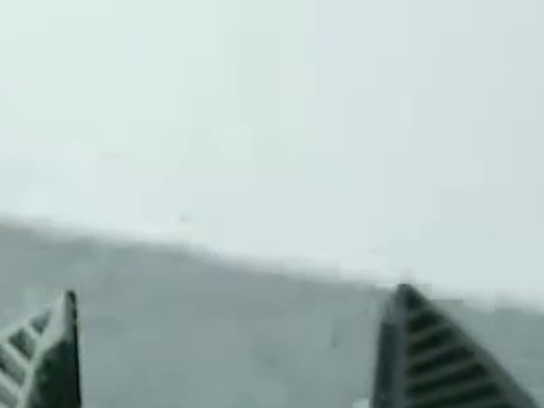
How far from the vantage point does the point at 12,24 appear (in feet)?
1.696

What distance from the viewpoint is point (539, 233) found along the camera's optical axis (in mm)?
543

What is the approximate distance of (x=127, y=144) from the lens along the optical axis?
547mm

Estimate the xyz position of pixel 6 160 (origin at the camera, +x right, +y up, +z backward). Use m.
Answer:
(-0.168, 0.027, -0.553)

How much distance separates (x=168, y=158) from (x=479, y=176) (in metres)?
0.182

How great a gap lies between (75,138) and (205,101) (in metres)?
0.086

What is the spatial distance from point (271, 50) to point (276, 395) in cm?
21.0

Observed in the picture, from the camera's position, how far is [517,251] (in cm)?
54.8

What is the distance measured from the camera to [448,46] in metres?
0.505

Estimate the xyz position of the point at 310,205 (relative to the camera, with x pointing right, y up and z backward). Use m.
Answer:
(0.023, -0.001, -0.553)

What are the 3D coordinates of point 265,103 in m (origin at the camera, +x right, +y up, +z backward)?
(-0.004, 0.059, -0.530)

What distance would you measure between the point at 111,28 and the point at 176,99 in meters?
0.058

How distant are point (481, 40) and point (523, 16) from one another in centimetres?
2.4

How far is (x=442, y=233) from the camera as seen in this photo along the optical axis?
0.550 m

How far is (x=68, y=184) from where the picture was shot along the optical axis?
557mm

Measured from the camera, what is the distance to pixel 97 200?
0.560m

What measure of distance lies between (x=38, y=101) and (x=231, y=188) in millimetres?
131

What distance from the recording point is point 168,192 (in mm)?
557
